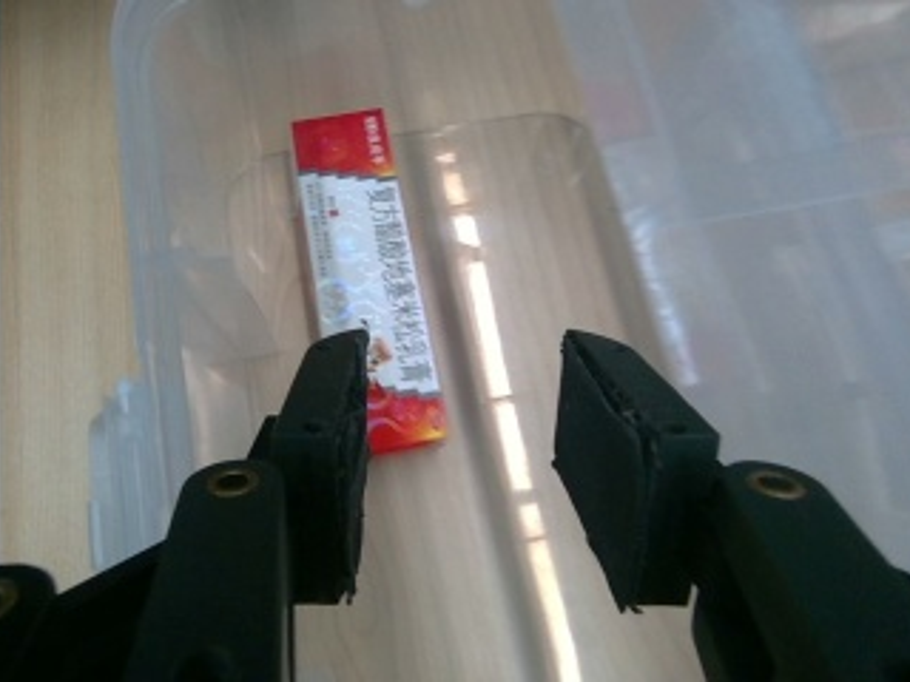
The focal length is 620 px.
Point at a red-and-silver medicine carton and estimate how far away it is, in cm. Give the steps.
Pixel: (359, 248)
Opposite edges: (314, 293), (417, 272)
Span in the image = sqrt((417 - 314)^2 + (293 - 272)^2) = 105 px
Physical span ≈ 4.0 cm
Depth = focal length * physical span / span in the image = 620 * 4.0 / 105 = 23.6 cm
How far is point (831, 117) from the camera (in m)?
0.297
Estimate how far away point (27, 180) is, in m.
0.271
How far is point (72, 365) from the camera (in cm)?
24.7
